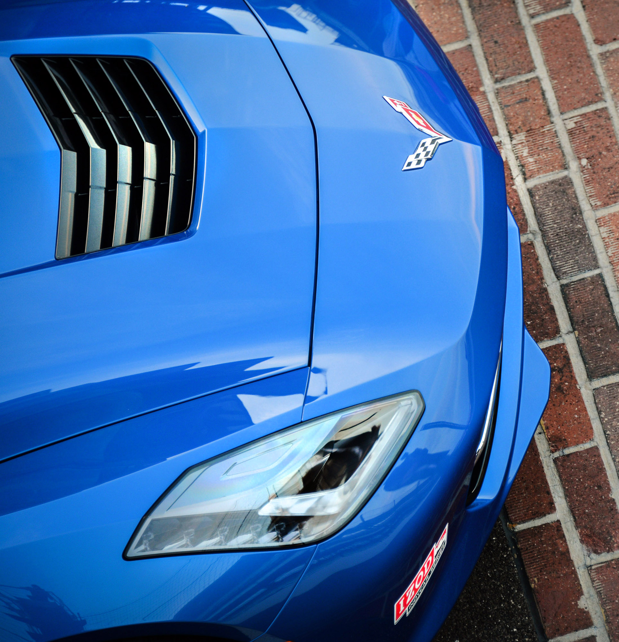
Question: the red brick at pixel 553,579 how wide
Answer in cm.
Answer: The physical width of the red brick at pixel 553,579 comes out to 10.1 centimetres.

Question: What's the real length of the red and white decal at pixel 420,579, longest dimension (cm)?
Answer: The true length of the red and white decal at pixel 420,579, not its pixel size, is 17.9 centimetres.

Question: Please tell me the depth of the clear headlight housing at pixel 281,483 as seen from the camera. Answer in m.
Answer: The clear headlight housing at pixel 281,483 has a depth from the camera of 1.203 metres.

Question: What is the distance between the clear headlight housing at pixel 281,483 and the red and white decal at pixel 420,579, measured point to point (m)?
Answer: As the crow flies, the clear headlight housing at pixel 281,483 to the red and white decal at pixel 420,579 is 0.298 metres.

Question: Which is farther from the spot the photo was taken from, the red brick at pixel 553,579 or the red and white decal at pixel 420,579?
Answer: Of the red brick at pixel 553,579 and the red and white decal at pixel 420,579, the more distant from the viewpoint is the red brick.

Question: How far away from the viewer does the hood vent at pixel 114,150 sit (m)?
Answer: From the lens, the hood vent at pixel 114,150 is about 1.339 metres away.

